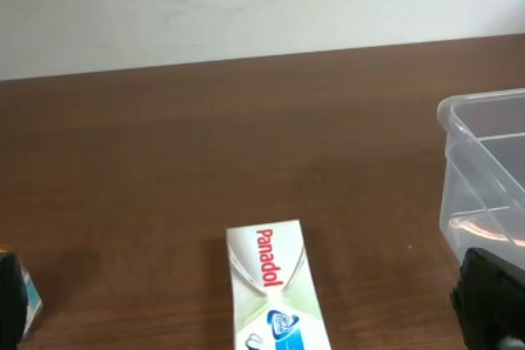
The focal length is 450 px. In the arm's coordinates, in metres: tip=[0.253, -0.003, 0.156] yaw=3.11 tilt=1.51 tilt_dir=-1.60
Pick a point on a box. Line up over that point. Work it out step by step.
Box: pixel (279, 320)
Spot straight below the gripper: below the picture
Gap right in the picture: about 0.008 m
Gap up in the picture: about 0.087 m
Picture right, in the arm's axes = (cos(yaw), sin(yaw)) = (cos(3.11), sin(3.11)) = (-1.000, 0.032)
Picture up, in the arm's axes = (-sin(yaw), cos(yaw)) = (-0.032, -1.000)
Move = gap right * picture right + gap up * picture up = 0.008 * (-1.000, 0.032) + 0.087 * (-0.032, -1.000) = (-0.011, -0.087) m
Target = tip + move = (0.253, -0.003) + (-0.011, -0.087) = (0.242, -0.090) m
Length of the move = sqrt((-0.011)^2 + (-0.087)^2) = 0.088 m
Lined up already (within 0.02 m)? 0.088 >= 0.02, so no
